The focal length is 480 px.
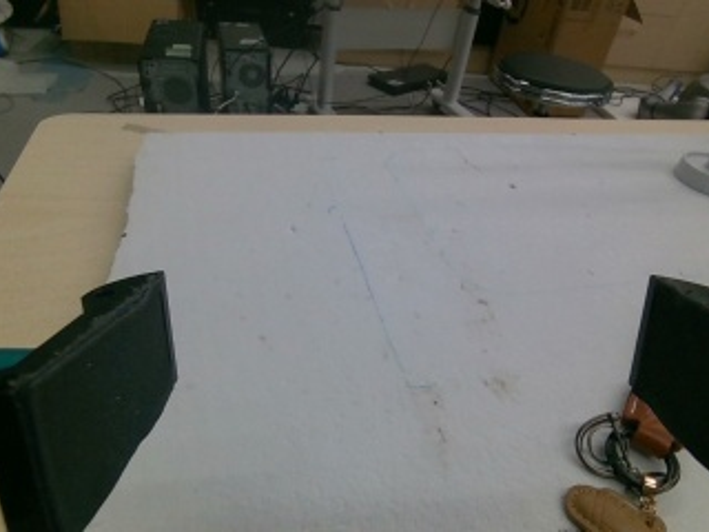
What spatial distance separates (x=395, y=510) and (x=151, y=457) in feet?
0.310

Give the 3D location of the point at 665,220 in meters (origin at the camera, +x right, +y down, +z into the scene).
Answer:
(0.235, -0.034, 0.361)

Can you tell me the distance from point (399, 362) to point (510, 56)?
4.538ft

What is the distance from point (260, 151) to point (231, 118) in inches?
4.29

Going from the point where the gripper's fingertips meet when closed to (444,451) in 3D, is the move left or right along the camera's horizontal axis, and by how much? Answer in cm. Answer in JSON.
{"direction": "right", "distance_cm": 2.7}

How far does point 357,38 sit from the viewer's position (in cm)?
205.5

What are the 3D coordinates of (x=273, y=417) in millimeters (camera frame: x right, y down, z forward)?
(-34, 64, 201)

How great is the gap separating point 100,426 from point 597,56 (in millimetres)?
2844

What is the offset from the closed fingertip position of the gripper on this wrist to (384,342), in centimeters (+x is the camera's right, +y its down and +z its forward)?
(0.5, 3.0, 12.5)

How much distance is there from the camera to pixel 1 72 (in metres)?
2.012

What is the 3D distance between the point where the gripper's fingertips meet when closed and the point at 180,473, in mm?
123

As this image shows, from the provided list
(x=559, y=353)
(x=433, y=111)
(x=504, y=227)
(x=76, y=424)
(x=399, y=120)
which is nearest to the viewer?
(x=76, y=424)

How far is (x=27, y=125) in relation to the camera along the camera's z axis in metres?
1.707

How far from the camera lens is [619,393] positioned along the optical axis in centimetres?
22.9

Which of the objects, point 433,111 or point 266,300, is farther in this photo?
point 433,111

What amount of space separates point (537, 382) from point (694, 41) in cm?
298.7

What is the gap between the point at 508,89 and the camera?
51.19 inches

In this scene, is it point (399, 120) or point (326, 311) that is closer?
point (326, 311)

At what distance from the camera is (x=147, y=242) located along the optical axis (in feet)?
0.906

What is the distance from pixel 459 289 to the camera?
0.275 metres

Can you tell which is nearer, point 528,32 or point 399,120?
point 399,120

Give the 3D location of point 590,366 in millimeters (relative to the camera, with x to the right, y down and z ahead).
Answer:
(118, 51, 240)

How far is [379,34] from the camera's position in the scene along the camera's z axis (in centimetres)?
204.3

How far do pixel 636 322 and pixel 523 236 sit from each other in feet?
0.286

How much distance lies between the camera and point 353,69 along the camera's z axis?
7.879 feet

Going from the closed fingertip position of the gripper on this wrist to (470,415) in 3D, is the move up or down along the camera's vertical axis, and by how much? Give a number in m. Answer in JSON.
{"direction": "down", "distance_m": 0.059}

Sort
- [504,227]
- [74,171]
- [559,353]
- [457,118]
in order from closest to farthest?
1. [559,353]
2. [504,227]
3. [74,171]
4. [457,118]
